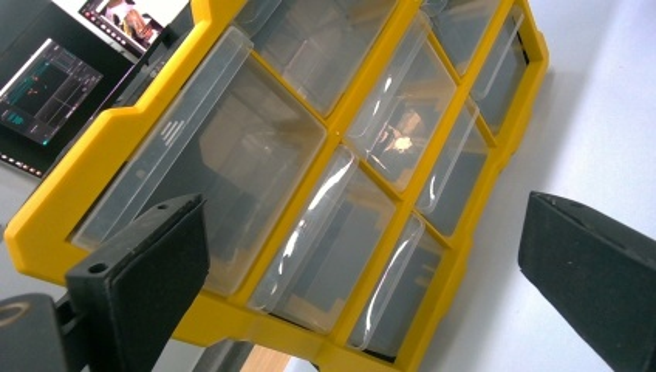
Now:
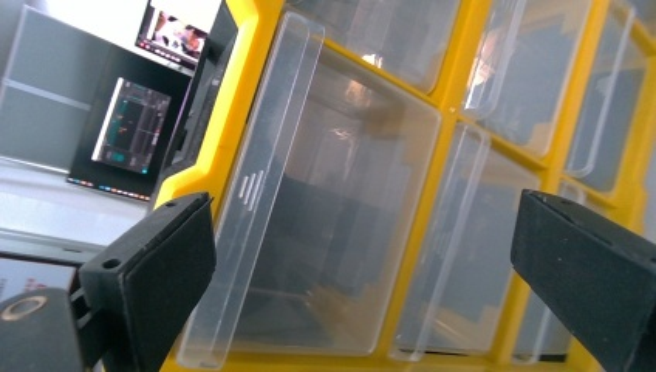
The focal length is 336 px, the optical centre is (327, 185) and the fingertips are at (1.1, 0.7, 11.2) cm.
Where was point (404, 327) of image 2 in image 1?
[260, 292]
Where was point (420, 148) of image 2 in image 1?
[307, 154]
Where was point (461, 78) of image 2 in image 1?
[349, 114]
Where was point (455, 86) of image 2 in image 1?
[343, 118]
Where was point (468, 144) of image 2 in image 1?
[342, 161]
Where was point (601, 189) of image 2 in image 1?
[441, 231]
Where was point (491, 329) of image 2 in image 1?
[335, 316]
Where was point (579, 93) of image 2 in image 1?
[435, 154]
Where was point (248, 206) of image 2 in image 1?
[166, 141]
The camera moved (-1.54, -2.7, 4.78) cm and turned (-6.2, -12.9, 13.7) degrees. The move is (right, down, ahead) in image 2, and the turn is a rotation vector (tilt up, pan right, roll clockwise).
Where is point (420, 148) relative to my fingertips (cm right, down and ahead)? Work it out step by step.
Match in image 1: (307, 154)
Lens distortion: small
With the camera's turn undone = (307, 154) rotated by (6.2, 12.9, -13.7) degrees = (371, 113)
Shift in x = 371 − 420 = -49 px
Pixels from centre = 371 − 327 = 44 px
Depth = (focal length × move right − pixels from centre × move ahead) / shift = (336 × (-1.54) − 44 × 4.78) / (-49) = (-517.44 − 210.32) / (-49) = -727.76 / (-49) = 14.9 cm
Right of the camera = (x − centre x) × depth / focal length = (420 − 327) × 14.9 / 336 = 4.1 cm
Down from the camera = (y − centre y) × depth / focal length = (148 − 185) × 14.9 / 336 = -1.6 cm
Offset = (right, down, depth) − fingertips = (4.1, -1.6, 14.9) − (1.1, 0.7, 11.2) = (3.0, -2.3, 3.7) cm
Between the fingers? no
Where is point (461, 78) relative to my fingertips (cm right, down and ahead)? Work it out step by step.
Match in image 1: (349, 114)
Lens distortion: small
With the camera's turn undone = (349, 114) rotated by (6.2, 12.9, -13.7) degrees = (405, 59)
Shift in x = 405 − 461 = -56 px
Pixels from centre = 405 − 327 = 78 px
Depth = (focal length × move right − pixels from centre × move ahead) / shift = (336 × (-1.54) − 78 × 4.78) / (-56) = (-517.44 − 372.84) / (-56) = -890.28 / (-56) = 15.9 cm
Right of the camera = (x − centre x) × depth / focal length = (461 − 327) × 15.9 / 336 = 6.3 cm
Down from the camera = (y − centre y) × depth / focal length = (78 − 185) × 15.9 / 336 = -5.1 cm
Offset = (right, down, depth) − fingertips = (6.3, -5.1, 15.9) − (1.1, 0.7, 11.2) = (5.2, -5.8, 4.7) cm
Between the fingers? no
